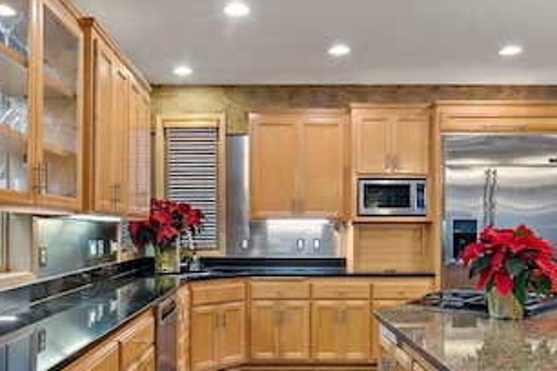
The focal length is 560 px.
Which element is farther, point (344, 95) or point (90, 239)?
point (344, 95)

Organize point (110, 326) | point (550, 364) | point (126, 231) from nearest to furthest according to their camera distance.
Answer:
point (550, 364) → point (110, 326) → point (126, 231)

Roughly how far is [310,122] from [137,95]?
187 centimetres

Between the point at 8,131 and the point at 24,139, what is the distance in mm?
92

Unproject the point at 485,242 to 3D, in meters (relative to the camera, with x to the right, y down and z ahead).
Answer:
(0.82, 0.23, 2.22)

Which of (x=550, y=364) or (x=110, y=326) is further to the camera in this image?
(x=110, y=326)

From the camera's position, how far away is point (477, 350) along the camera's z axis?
66.5 inches

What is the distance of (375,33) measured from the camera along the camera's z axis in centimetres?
412

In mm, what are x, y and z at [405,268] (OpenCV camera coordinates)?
(1230, 822, 5385)

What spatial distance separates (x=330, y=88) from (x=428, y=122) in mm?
985

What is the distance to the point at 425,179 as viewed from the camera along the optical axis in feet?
17.1

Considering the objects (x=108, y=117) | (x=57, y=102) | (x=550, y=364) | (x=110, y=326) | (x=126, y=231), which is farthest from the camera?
(x=126, y=231)

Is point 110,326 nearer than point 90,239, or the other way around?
point 110,326

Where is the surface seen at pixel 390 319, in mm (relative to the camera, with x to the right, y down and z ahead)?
(472, 570, 2306)

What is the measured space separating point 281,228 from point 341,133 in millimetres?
1074

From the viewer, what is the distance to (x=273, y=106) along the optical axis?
548cm

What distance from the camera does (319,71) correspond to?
5.06 m

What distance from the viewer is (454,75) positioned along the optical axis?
5198 millimetres

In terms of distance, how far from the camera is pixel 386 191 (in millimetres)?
5193

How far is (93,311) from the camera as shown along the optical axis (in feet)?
8.28

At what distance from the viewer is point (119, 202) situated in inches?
133

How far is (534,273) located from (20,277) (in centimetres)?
232

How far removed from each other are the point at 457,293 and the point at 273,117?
2977 mm
